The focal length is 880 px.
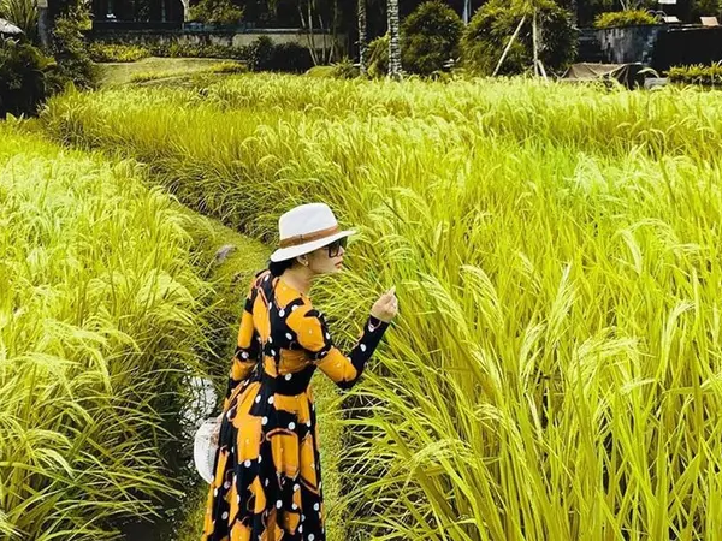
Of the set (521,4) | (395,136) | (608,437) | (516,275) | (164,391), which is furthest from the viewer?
(521,4)

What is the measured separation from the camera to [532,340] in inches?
88.1

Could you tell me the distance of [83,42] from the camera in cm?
2726

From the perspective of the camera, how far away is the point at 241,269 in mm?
6338

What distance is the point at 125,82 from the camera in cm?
2580

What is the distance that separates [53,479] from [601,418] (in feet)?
5.66

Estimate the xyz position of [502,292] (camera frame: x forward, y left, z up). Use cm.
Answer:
(306, -49, -8)

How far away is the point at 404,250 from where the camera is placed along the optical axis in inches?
147

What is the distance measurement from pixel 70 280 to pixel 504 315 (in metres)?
1.96

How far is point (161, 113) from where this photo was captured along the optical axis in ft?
35.5

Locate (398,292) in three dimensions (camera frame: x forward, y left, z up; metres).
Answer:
(3.49, -0.15, -0.09)

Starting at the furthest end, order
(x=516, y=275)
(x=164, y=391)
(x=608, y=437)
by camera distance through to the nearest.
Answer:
1. (x=164, y=391)
2. (x=516, y=275)
3. (x=608, y=437)

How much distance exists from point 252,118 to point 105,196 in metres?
3.84

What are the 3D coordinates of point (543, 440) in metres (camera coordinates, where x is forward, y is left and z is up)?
(2.09, -0.43, -0.40)

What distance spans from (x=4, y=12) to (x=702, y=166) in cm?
2147

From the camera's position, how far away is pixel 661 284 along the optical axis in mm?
3007

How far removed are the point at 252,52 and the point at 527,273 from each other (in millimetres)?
28717

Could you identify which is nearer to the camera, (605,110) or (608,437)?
(608,437)

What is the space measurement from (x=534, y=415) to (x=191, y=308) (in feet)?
9.63

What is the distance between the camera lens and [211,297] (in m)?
5.56

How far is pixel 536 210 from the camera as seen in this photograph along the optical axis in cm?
403

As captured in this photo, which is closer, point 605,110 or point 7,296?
point 7,296

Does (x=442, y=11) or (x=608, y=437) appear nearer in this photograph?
(x=608, y=437)
